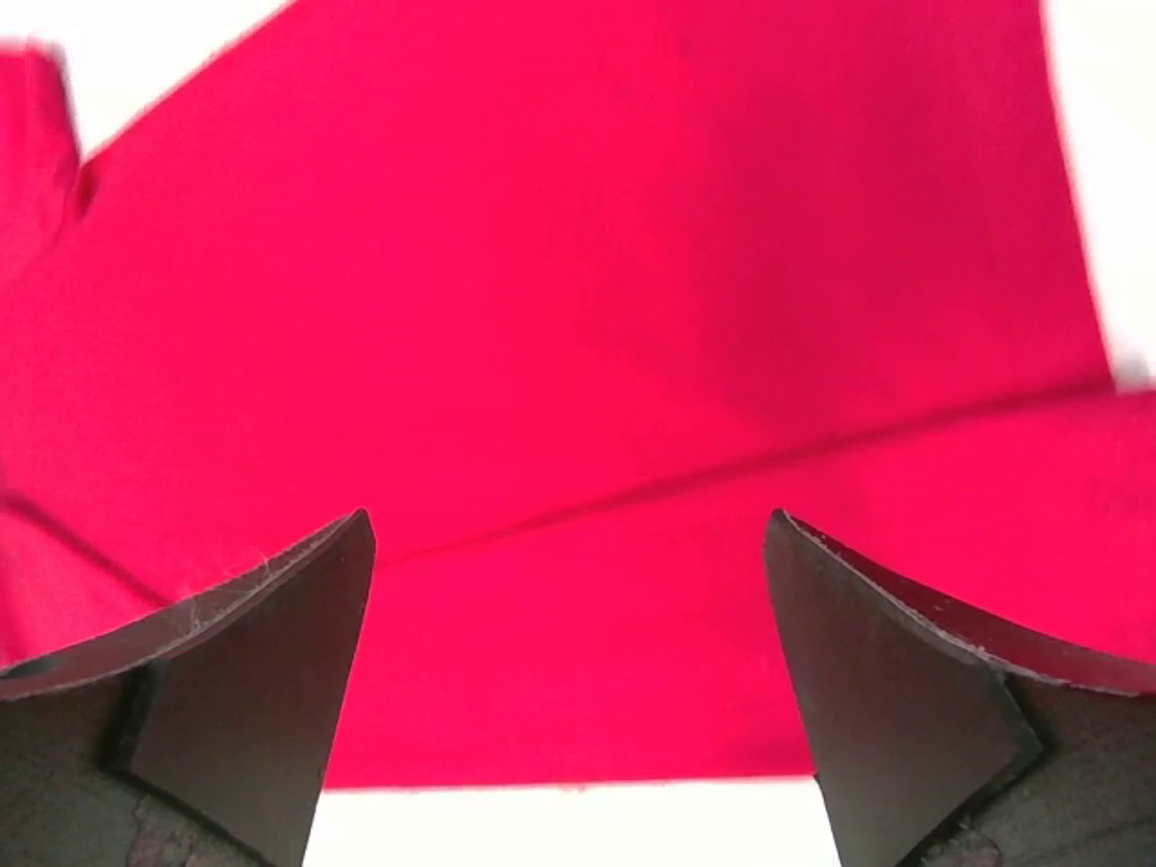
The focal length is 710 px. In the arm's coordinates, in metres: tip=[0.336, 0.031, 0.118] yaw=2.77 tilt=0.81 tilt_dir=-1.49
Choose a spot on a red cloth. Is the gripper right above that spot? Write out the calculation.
Red cloth: pixel (571, 289)
Spot straight below the gripper: (692, 451)
Error right in the picture ≈ -0.044 m
Error up in the picture ≈ 0.055 m
Picture right, in the arm's axes = (cos(yaw), sin(yaw)) = (cos(2.77), sin(2.77)) = (-0.932, 0.363)
Picture up, in the arm's axes = (-sin(yaw), cos(yaw)) = (-0.363, -0.932)
Move = error right × picture right + error up × picture up = -0.044 × (-0.932, 0.363) + 0.055 × (-0.363, -0.932) = (0.021, -0.067) m
New position = tip + move = (0.336, 0.031) + (0.021, -0.067) = (0.357, -0.036) m
Distance to move = √(0.021² + (-0.067)²) = 0.070 m
Lined up (within 0.02 m)? 0.070 ≥ 0.02, so no
